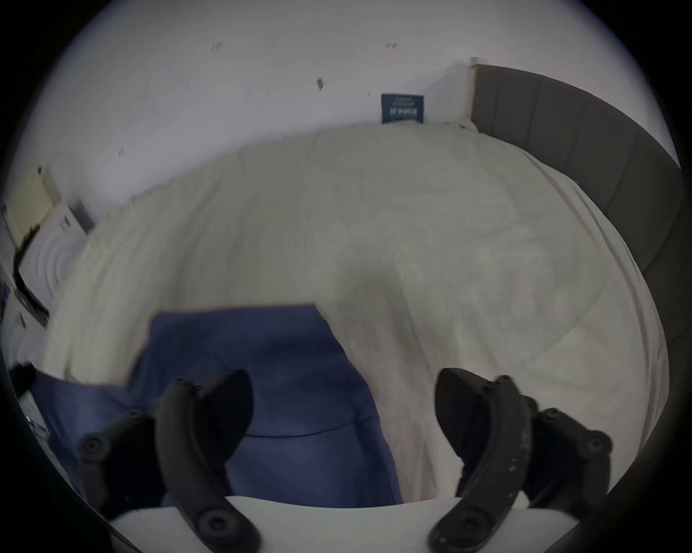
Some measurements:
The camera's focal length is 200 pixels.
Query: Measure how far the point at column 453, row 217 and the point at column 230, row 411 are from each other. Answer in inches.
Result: 10.3 inches.
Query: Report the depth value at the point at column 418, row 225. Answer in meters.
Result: 0.207 meters.
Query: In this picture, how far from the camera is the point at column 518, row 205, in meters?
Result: 0.222 meters.
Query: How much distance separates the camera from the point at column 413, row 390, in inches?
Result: 4.6 inches.
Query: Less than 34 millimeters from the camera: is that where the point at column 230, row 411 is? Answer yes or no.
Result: No.
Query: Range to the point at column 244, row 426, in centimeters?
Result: 7.4 centimeters.
